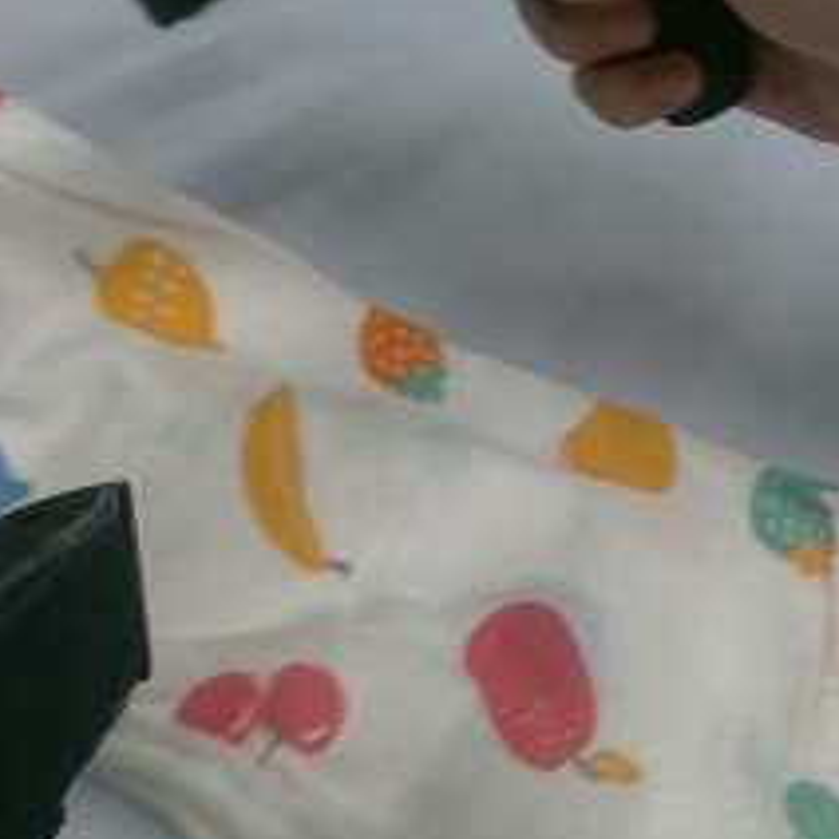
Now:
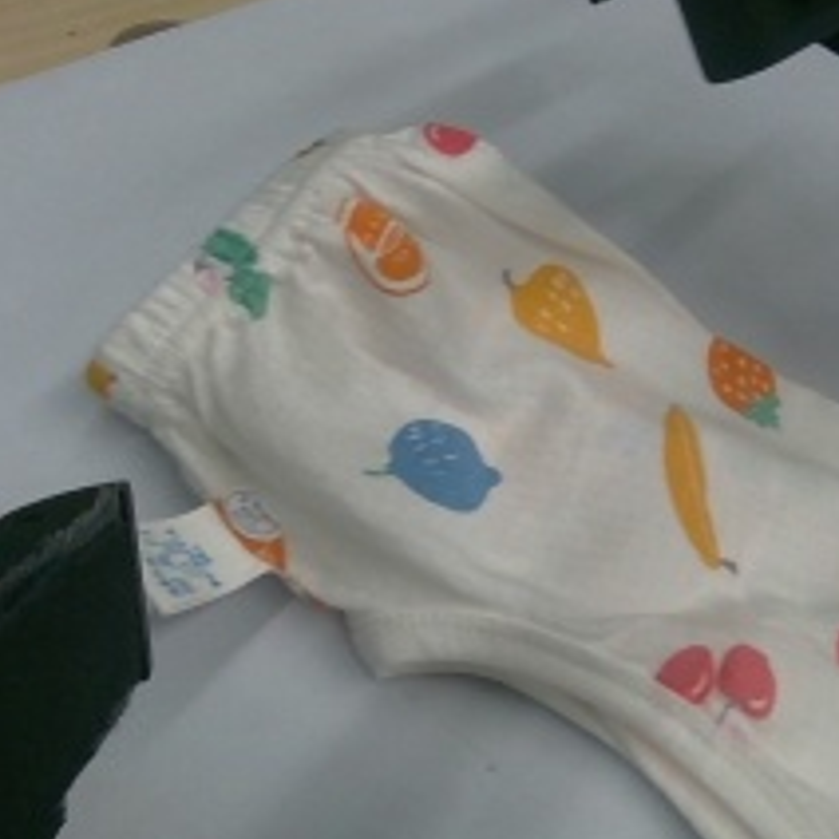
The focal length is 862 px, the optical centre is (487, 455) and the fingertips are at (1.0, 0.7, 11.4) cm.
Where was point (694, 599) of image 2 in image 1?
[279, 613]
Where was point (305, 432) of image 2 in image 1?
out of view
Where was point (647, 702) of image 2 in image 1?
[166, 750]
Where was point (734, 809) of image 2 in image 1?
out of view
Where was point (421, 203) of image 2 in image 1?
out of view
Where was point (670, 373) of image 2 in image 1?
[304, 352]
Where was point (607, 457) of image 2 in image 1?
[165, 453]
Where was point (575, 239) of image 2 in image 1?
[167, 210]
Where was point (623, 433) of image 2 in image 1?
[189, 423]
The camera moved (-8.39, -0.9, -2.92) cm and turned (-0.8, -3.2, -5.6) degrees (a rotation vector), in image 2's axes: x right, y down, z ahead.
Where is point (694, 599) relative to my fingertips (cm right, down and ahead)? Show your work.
In image 1: (279, 613)
Lens distortion: small
Without the rotation = (279, 613) rotated by (0.8, 3.2, 5.6) degrees = (316, 580)
Parallax in x = 316 - 694 = -378 px
Pixels from centre = 316 - 487 = -171 px
Depth = (focal length · move right - pixels from centre · move ahead) / parallax = (862 · (-8.39) - (-171) · (-2.92)) / (-378) = (-7232.18 - 499.32) / (-378) = -7731.5 / (-378) = 20.5 cm
Right of the camera = (x - centre x) · depth / focal length = (694 - 487) · 20.5 / 862 = 4.9 cm
Down from the camera = (y - centre y) · depth / focal length = (599 - 455) · 20.5 / 862 = 3.4 cm
Offset = (right, down, depth) - fingertips = (4.9, 3.4, 20.5) - (1.0, 0.7, 11.4) = (3.9, 2.7, 9.1) cm
Would closing now pinch that exact spot? no
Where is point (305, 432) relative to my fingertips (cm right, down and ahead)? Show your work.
In image 1: out of view, so can't triangulate
Depth ≈ 18.8 cm
Right of the camera = (x - centre x) · depth / focal length = (305 - 487) · 18.8 / 862 = -4.0 cm
Down from the camera = (y - centre y) · depth / focal length = (432 - 455) · 18.8 / 862 = -0.5 cm
Offset = (right, down, depth) - fingertips = (-4.0, -0.5, 18.8) - (1.0, 0.7, 11.4) = (-5.0, -1.2, 7.4) cm
Would closing now pinch that exact spot? no
